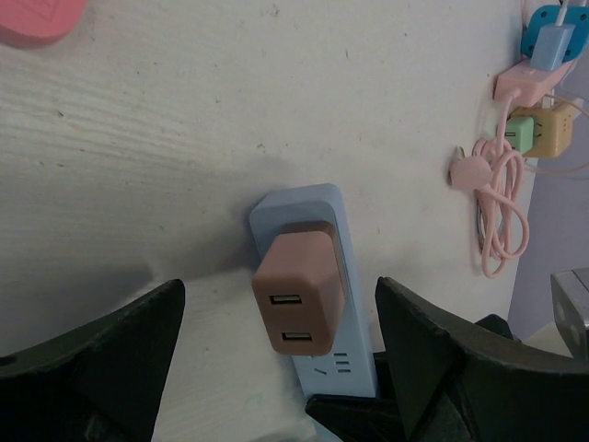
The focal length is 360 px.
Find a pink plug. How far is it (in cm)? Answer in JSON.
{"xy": [31, 23], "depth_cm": 10.3}
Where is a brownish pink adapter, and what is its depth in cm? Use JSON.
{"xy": [297, 283], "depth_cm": 13.0}
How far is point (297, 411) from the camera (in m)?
0.243
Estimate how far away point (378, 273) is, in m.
0.290
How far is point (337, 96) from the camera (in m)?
0.222
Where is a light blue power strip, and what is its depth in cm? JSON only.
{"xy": [344, 372], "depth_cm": 20.5}
